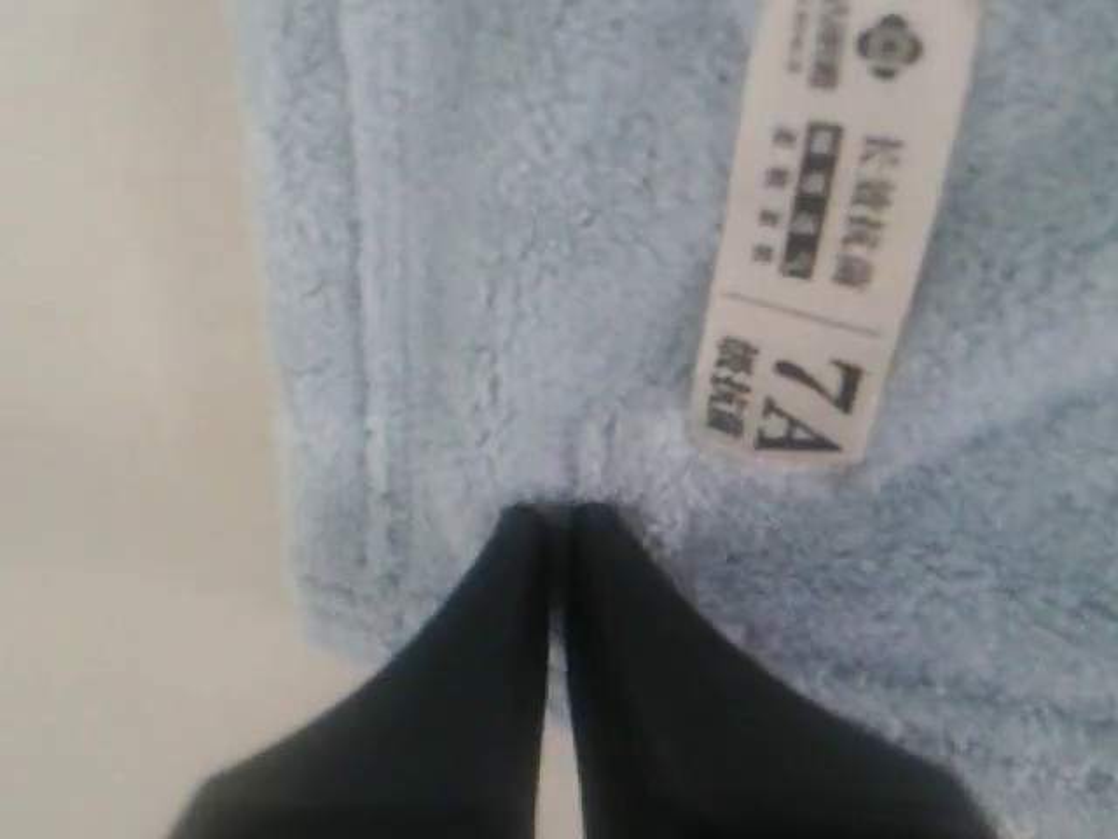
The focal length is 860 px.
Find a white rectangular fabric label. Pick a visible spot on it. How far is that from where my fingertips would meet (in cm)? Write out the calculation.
Where the fingertips would meet: at (567, 609), depth ≈ 12.0 cm
White rectangular fabric label: at (837, 229), depth ≈ 8.8 cm
Ahead = object depth - fingertip depth = 8.8 - 12.0 = -3.2 cm
Right of the fingertips ≈ 2.7 cm
Down from the fingertips ≈ -4.7 cm
Straight-line distance = sqrt(ahead^2 + right^2 + down^2) = sqrt((-3.2)^2 + 2.7^2 + (-4.7)^2) = 6.3 cm
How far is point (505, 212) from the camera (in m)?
0.108
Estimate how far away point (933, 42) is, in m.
0.080
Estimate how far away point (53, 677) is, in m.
0.199
